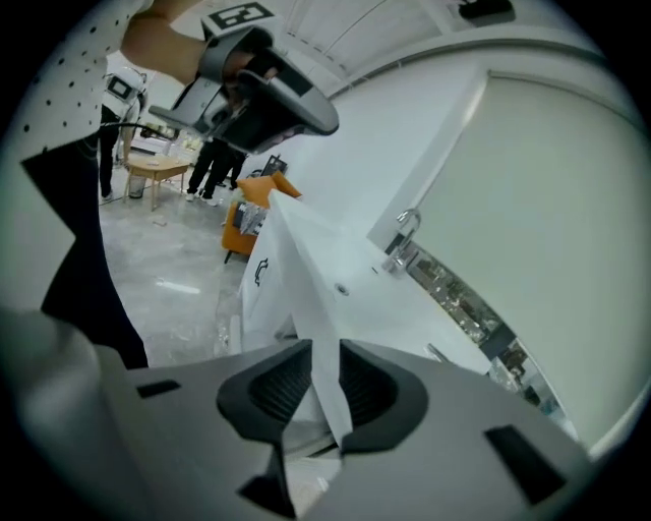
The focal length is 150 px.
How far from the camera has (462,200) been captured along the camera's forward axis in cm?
56.9

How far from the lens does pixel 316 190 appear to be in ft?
4.725

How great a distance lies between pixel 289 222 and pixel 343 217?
68.1 centimetres

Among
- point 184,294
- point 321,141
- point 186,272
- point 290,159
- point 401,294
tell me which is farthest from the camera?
point 290,159

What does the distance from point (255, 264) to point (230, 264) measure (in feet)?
2.353

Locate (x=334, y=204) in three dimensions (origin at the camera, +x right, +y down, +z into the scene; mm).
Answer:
(64, -464, 1143)

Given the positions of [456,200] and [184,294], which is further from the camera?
[184,294]

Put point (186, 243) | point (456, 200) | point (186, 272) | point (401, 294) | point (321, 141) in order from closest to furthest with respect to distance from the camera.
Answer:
point (401, 294)
point (456, 200)
point (186, 272)
point (186, 243)
point (321, 141)

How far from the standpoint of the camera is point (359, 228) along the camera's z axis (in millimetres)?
874

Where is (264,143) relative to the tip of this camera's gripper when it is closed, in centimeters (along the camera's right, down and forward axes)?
(-5.9, -18.3, 2.8)

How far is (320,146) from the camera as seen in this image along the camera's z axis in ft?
5.561

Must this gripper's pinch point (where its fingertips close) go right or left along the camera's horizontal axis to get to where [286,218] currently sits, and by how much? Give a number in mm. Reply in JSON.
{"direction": "left", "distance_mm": 107}

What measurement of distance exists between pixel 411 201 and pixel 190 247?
1.725 m

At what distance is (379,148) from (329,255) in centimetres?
84.9

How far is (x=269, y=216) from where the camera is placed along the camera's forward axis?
27.67 inches

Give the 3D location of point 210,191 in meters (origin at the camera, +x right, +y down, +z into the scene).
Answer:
(-1.794, -1.115, 1.914)

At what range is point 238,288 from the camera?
1.064 metres

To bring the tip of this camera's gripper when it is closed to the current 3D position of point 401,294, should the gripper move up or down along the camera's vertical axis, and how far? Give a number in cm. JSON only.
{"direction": "down", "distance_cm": 5.8}

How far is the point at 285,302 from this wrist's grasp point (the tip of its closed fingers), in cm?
27.3

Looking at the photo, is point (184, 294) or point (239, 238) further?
point (239, 238)

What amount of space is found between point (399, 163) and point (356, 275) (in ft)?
2.260

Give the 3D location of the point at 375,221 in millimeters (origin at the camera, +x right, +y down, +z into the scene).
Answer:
(270, -229, 789)

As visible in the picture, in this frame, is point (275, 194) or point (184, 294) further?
point (184, 294)

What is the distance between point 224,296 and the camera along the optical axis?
935 mm

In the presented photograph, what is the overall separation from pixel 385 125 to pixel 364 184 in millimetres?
546

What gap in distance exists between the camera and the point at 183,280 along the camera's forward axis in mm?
829

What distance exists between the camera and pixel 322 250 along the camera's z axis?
71.7 centimetres
